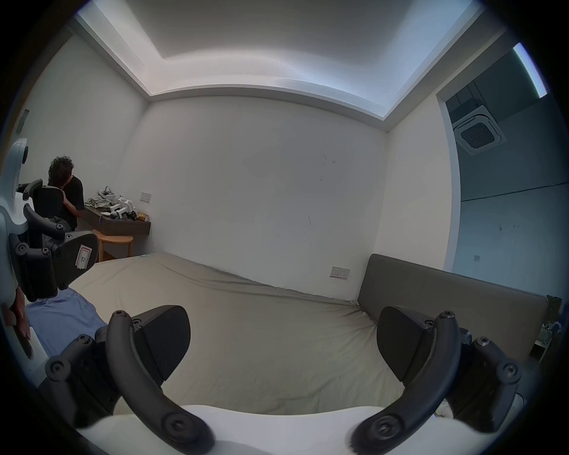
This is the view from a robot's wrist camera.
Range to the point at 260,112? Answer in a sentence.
Along the camera's viewing axis, the point at 260,112 is 147.8 cm out.
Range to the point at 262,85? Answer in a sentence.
Along the camera's viewing axis, the point at 262,85 is 133.0 cm out.
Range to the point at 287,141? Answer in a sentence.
Along the camera's viewing axis, the point at 287,141 is 147.6 cm out.
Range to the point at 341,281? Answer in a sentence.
Along the camera's viewing axis, the point at 341,281 is 145.8 cm out.
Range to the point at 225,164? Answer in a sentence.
Along the camera's viewing axis, the point at 225,164 is 146.8 cm out.
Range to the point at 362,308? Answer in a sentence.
Along the camera's viewing axis, the point at 362,308 is 126.9 cm out.
